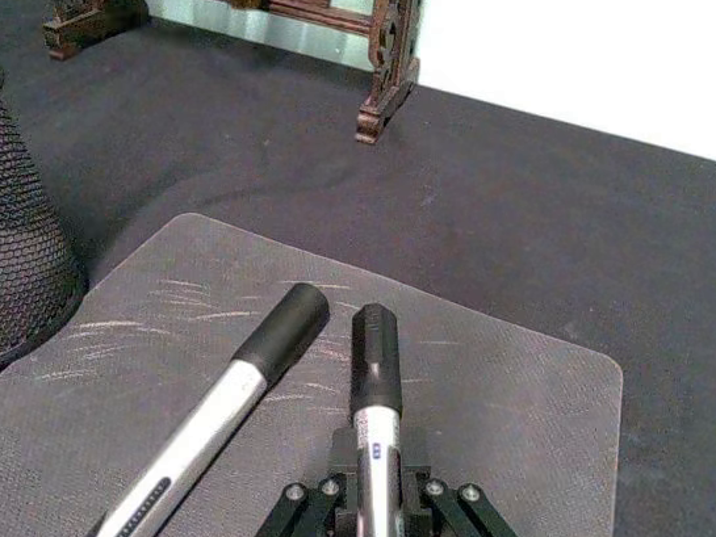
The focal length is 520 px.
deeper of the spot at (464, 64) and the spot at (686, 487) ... the spot at (464, 64)
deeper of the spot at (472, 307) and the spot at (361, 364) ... the spot at (472, 307)
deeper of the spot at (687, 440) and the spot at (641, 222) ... the spot at (641, 222)
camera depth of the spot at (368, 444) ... 14.8 cm
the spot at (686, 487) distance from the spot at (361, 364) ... 13.2 cm
